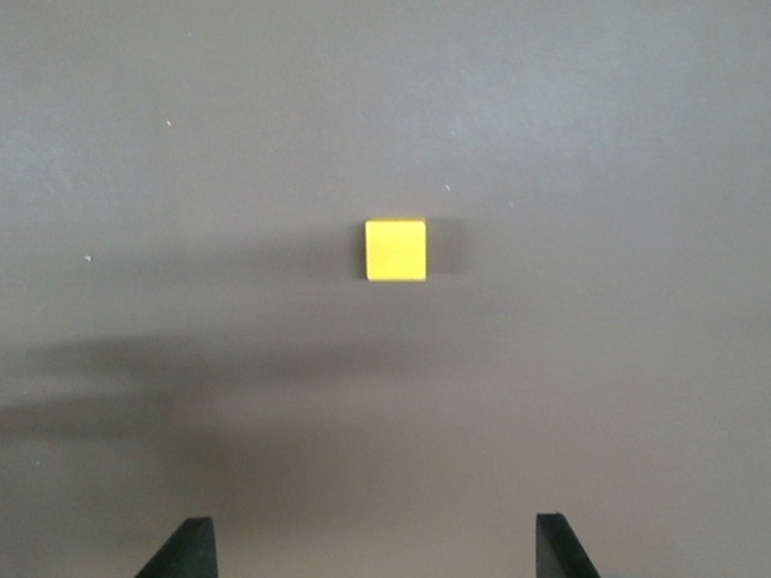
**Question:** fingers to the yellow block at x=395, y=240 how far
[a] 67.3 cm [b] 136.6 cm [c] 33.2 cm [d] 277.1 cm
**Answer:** [c]

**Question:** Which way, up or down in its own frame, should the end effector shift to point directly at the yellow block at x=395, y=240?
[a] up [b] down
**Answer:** [a]

